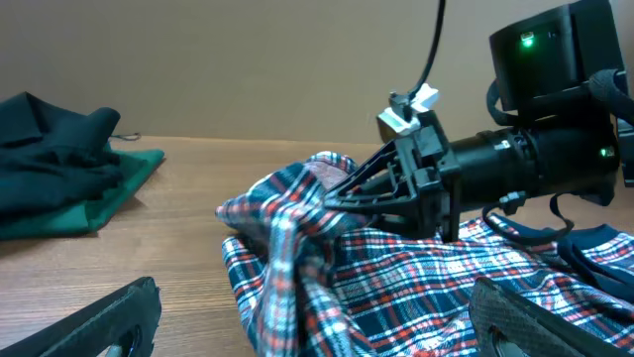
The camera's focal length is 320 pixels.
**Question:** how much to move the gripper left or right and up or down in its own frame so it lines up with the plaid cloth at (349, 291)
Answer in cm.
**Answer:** Move the gripper 3.0 centimetres right and 15.8 centimetres down.

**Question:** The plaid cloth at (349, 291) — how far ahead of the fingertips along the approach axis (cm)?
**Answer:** 15.7 centimetres in the pointing direction.

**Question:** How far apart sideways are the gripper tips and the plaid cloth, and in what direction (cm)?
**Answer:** Roughly 3.0 centimetres right.

